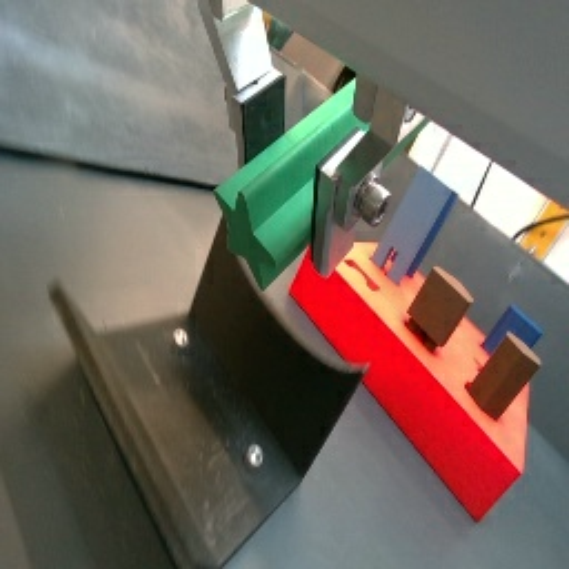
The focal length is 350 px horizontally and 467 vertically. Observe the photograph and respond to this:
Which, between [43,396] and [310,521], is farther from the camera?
[310,521]

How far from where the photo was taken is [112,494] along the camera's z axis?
156 mm

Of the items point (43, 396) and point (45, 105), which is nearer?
point (43, 396)

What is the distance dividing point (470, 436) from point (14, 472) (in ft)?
0.982

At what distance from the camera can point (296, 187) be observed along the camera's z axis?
13.1 cm

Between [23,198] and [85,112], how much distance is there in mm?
105

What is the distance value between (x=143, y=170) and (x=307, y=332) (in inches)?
8.60

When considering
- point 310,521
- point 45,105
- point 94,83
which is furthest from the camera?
point 94,83

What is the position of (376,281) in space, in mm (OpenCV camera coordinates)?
(109, -3, 384)

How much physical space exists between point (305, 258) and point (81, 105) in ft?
0.799

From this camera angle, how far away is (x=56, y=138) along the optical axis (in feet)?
0.999

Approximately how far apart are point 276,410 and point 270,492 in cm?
3.7

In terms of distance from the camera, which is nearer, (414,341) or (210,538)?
(210,538)

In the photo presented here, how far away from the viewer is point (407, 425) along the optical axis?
308 millimetres

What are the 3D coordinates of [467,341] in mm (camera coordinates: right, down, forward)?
(226, 51, 410)

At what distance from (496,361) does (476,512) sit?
0.308 feet

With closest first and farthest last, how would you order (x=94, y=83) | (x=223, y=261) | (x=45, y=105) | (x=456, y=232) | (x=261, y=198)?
(x=261, y=198), (x=223, y=261), (x=45, y=105), (x=94, y=83), (x=456, y=232)

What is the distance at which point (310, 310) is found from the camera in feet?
1.190

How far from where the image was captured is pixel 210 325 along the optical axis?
0.805 ft

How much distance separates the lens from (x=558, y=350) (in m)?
0.475

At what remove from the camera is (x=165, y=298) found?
26.6 centimetres

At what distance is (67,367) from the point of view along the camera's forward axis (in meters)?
0.186

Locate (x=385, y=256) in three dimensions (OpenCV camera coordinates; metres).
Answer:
(0.129, -0.025, 0.417)
